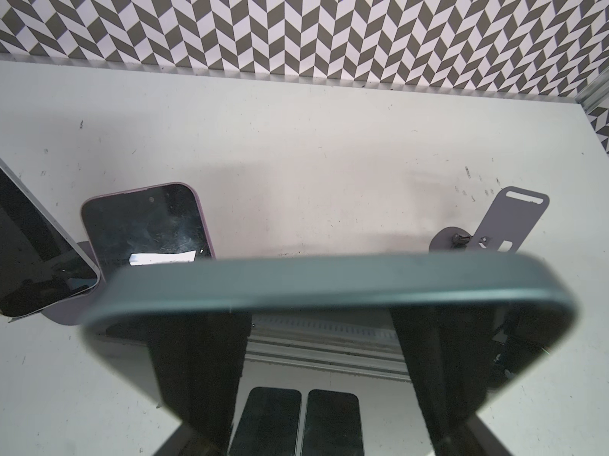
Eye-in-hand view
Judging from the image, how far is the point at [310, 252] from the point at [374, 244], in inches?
3.5
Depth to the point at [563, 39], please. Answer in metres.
0.428
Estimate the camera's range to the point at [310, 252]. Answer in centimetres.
32.9
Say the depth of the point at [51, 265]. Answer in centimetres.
22.9
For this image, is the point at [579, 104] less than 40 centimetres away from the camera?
no
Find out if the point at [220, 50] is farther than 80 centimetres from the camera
no
